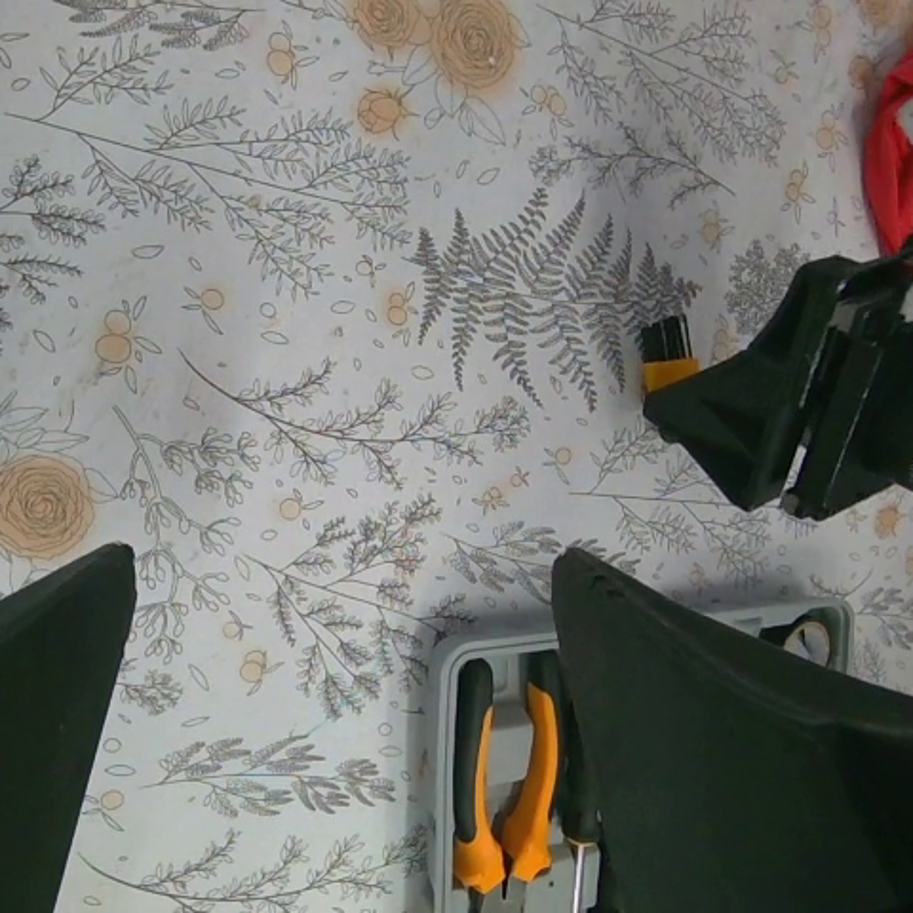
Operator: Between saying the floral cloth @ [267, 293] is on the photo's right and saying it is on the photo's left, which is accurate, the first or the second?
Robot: the second
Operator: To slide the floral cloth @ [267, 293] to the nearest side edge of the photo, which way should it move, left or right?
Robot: left
